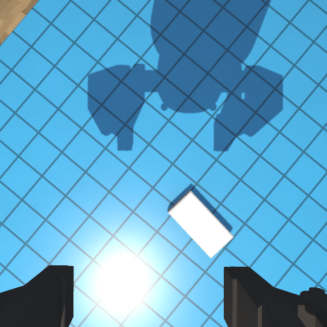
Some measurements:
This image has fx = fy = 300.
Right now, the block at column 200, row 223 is 15.1 cm from the gripper tips.
